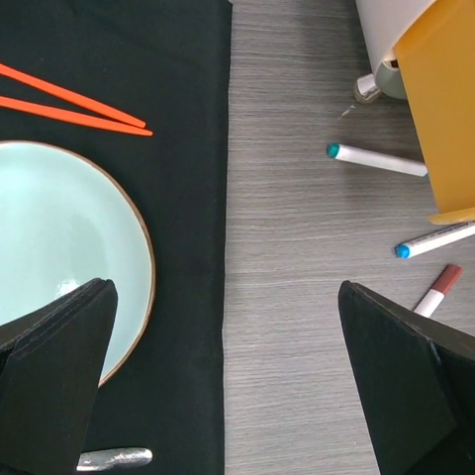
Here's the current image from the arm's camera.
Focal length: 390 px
Operator: The pale blue plate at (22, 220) within 37 centimetres of the fingers' ends? (yes/no)
Robot: Yes.
